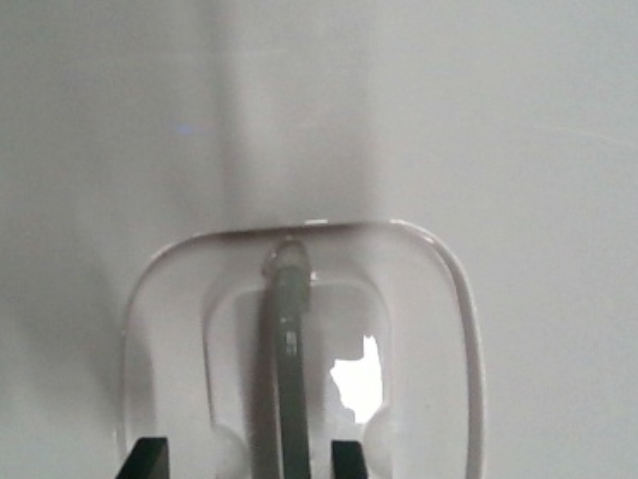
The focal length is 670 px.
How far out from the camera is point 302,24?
172 mm

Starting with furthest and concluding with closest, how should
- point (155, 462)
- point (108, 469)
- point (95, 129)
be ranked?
point (108, 469) → point (95, 129) → point (155, 462)

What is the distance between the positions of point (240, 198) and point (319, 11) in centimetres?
5.3

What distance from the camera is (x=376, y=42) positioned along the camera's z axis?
0.175 m

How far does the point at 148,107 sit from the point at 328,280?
68 mm

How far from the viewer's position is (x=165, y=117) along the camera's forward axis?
173 mm

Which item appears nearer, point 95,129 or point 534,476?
point 95,129

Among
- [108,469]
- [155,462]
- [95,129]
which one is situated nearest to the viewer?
[155,462]

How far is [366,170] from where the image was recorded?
18.3 centimetres

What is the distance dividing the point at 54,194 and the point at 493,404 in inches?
5.49

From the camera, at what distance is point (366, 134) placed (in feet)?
0.592

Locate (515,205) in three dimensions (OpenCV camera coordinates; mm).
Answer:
(55, -9, 188)

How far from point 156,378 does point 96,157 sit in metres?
0.064

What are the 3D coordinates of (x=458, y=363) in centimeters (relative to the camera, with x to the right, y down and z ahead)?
(4.1, 3.7, 19.8)

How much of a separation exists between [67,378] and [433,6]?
0.466ft

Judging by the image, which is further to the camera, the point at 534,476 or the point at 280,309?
the point at 534,476

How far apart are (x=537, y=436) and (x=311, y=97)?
0.400 feet

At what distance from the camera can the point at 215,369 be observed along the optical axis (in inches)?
7.37

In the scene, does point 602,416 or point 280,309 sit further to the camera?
point 602,416

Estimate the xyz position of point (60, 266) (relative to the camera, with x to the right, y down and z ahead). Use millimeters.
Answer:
(-71, 8, 179)

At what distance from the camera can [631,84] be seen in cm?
18.4

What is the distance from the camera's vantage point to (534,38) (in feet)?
0.587

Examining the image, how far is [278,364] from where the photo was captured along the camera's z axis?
7.33 inches
